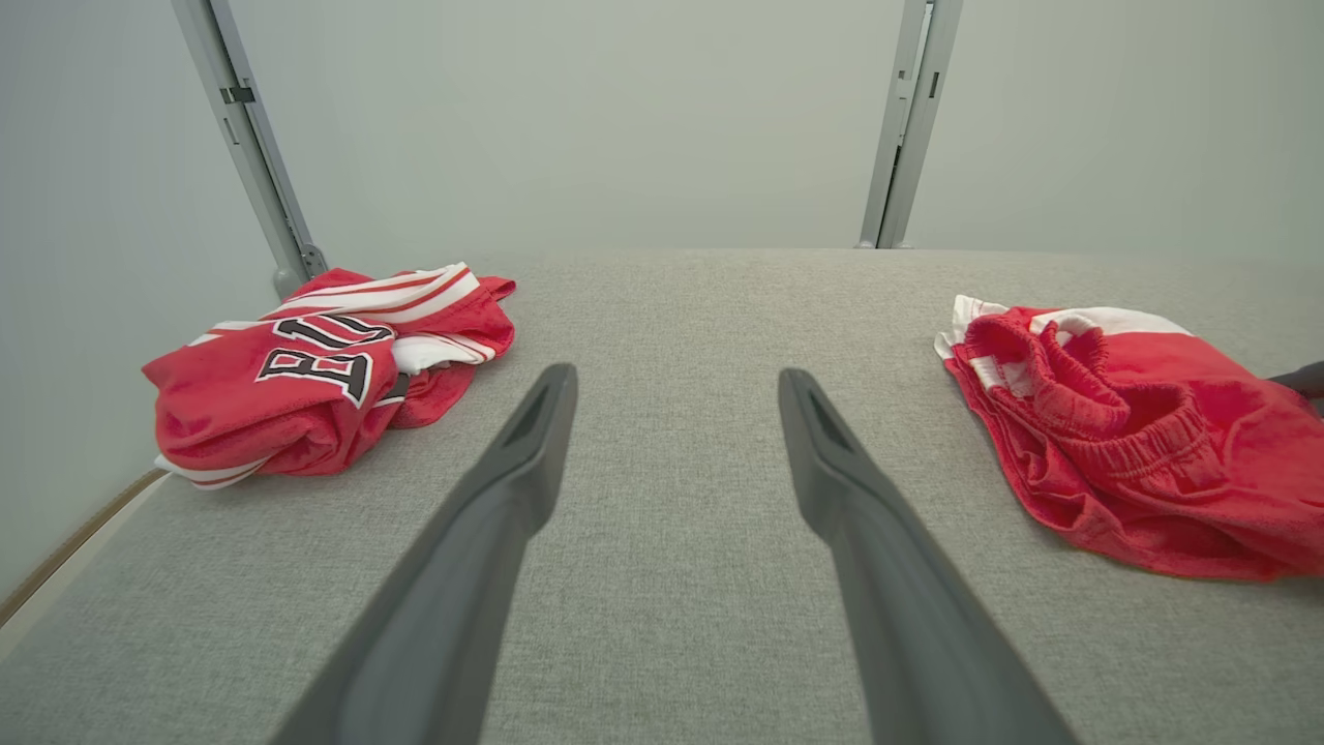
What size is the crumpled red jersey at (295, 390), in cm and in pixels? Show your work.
Physical size ≈ 24.9 cm
Endpoints: (159, 455), (514, 286)
Size in pixels = √((514 − 159)² + (455 − 286)²) = 393 px
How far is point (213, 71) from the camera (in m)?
0.699
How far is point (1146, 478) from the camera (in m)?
0.198
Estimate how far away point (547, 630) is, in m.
0.195
